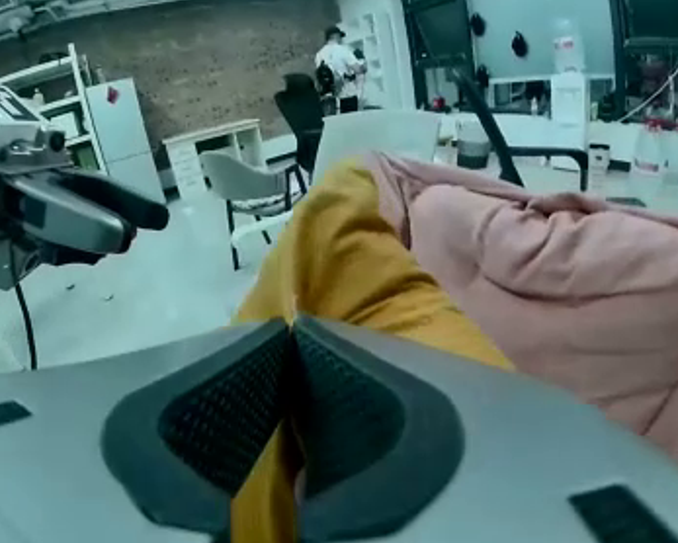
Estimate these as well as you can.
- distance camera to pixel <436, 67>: 10.8 feet.
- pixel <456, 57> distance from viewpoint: 9.7 feet.
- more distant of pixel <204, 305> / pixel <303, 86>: Pixel <303, 86>.
